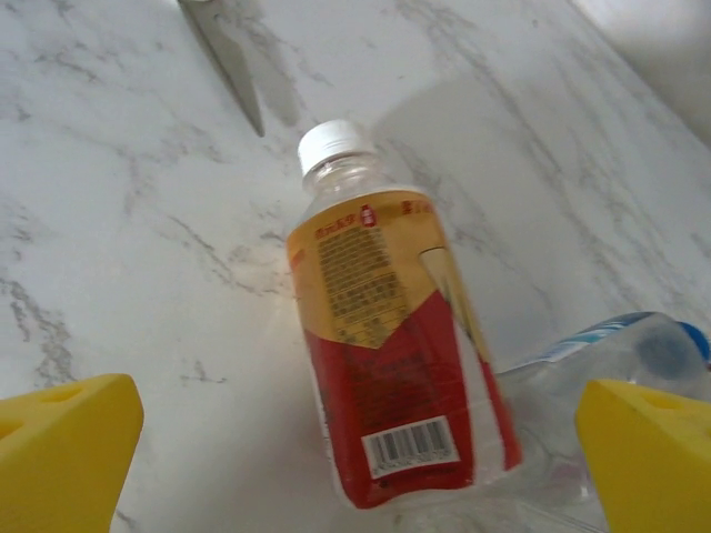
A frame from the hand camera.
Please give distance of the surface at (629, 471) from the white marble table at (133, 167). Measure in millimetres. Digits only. 174
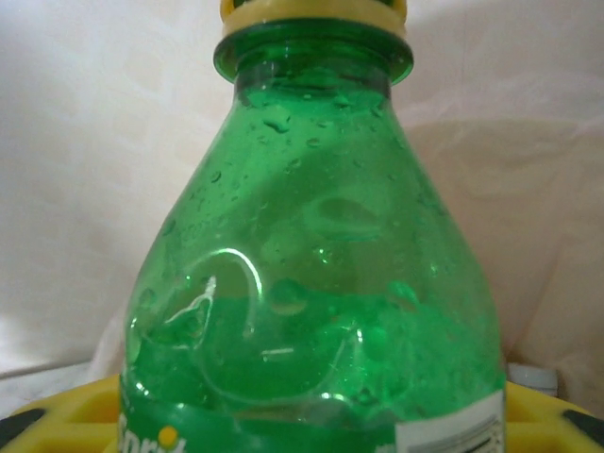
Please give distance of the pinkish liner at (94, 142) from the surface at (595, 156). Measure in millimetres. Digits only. 314
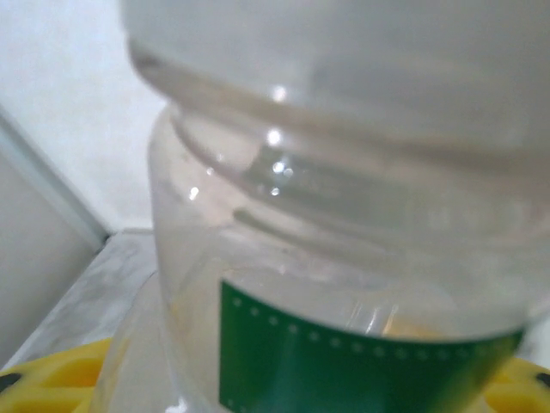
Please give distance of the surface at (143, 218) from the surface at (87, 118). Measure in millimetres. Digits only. 248
